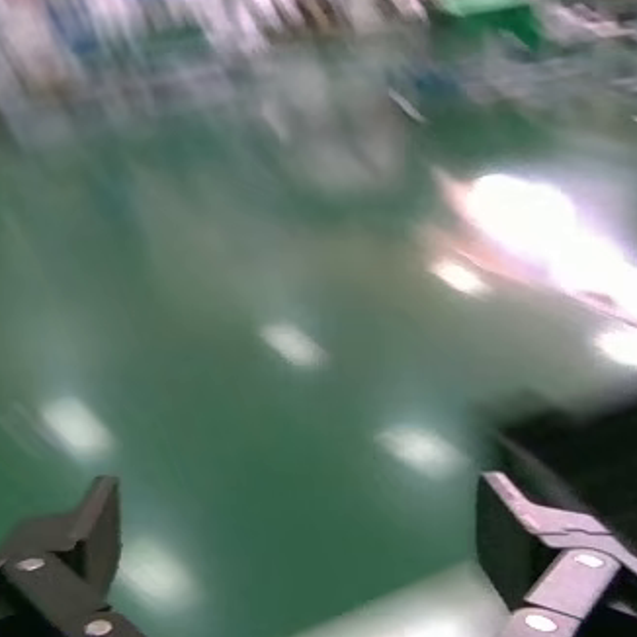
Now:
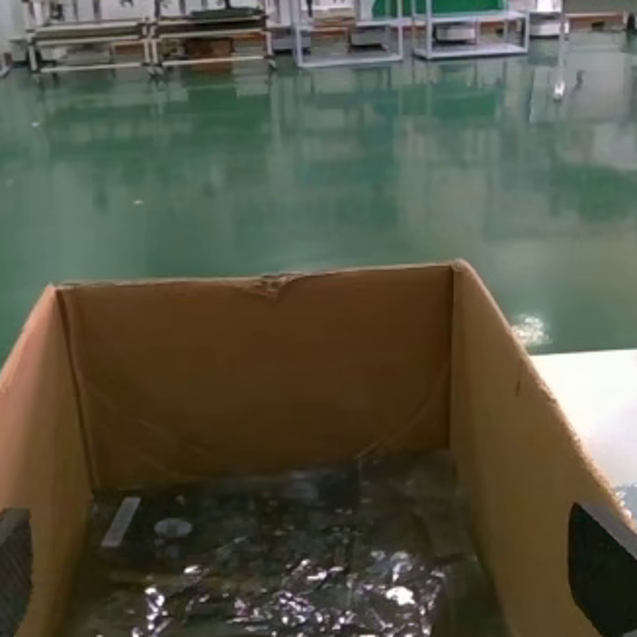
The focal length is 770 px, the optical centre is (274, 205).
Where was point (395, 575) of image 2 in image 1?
out of view
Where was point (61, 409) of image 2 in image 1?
out of view
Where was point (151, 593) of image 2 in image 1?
out of view
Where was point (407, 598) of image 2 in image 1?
out of view
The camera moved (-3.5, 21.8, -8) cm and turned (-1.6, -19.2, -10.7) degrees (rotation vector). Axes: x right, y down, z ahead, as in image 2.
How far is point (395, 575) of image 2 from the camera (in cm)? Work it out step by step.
Match in image 1: out of view, so can't triangulate
Estimated depth ≈ 40.1 cm
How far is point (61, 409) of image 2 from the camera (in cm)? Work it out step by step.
Match in image 1: out of view, so can't triangulate
Estimated depth ≈ 44.2 cm
